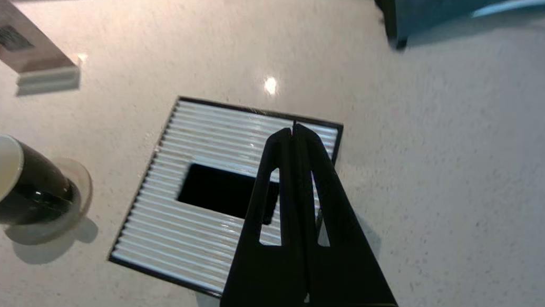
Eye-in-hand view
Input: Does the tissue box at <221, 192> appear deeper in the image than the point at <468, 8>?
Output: No
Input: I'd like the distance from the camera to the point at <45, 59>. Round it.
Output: The estimated depth of the point at <45, 59> from the camera is 49 centimetres.
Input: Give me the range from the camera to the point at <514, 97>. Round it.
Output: From the lens, the point at <514, 97> is about 39 centimetres away.
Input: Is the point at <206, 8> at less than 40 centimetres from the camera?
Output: No
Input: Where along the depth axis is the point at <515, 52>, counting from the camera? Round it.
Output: The camera sees the point at <515, 52> at a depth of 41 centimetres.
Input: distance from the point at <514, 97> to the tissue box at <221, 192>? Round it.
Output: The point at <514, 97> and the tissue box at <221, 192> are 36 centimetres apart.
